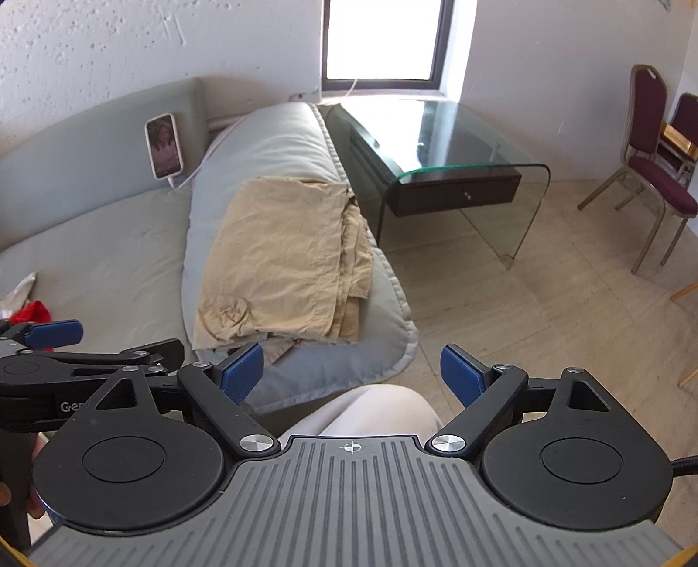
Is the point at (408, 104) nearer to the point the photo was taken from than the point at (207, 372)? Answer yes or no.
no
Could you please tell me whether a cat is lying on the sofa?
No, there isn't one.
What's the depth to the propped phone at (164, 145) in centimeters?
approx. 68.2 centimeters
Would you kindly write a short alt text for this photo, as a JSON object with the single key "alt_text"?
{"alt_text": "A gripper's view of a folded tan garment on a pale sofa, with a glass table by a window behind it."}
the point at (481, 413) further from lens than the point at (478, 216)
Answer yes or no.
no
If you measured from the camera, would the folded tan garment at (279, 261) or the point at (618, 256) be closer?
the folded tan garment at (279, 261)
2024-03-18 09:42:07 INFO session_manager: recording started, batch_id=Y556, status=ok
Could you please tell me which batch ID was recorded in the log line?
The batch ID in the log line is Y556.
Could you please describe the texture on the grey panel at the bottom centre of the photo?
Parallel straight ridges
